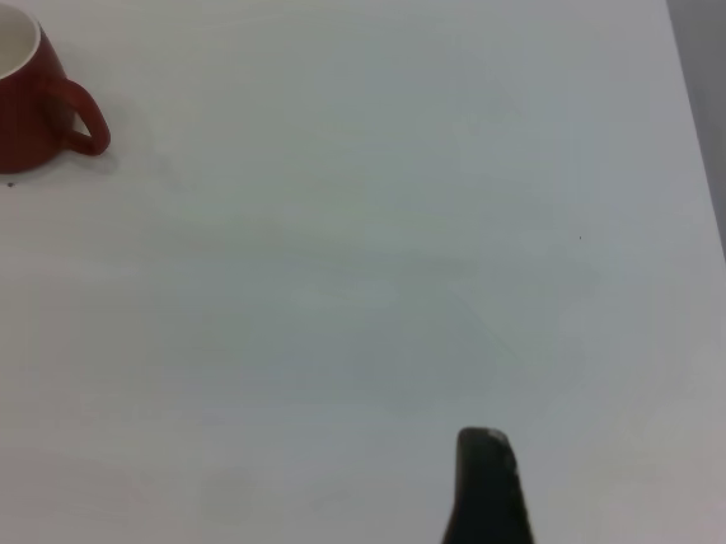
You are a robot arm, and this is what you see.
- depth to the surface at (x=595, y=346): 528 mm.
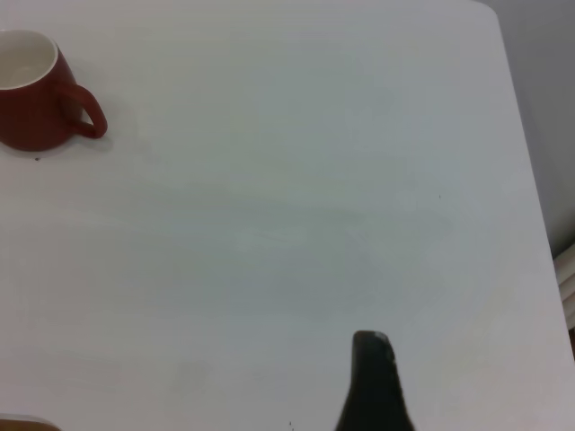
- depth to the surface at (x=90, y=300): 483 mm.
